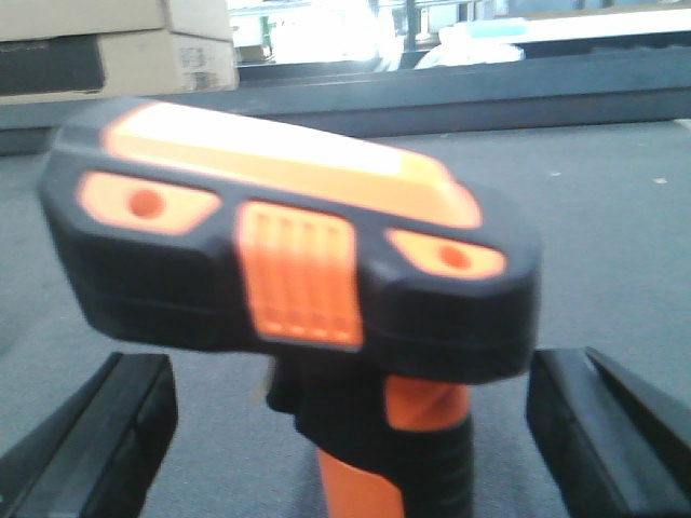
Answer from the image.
> I need to know which of the surface at <40, 53> and the surface at <226, 292> is farther from the camera.
The surface at <40, 53>.
> What's the range from the camera to the surface at <411, 142>?
709 mm.
> How far is the surface at <592, 193> from where the picture was taken?
507 mm.
> What's the camera depth reading for the surface at <221, 407>?
296 mm.
> Please give distance of the surface at <313, 417> from the surface at <40, 53>.
859 mm.
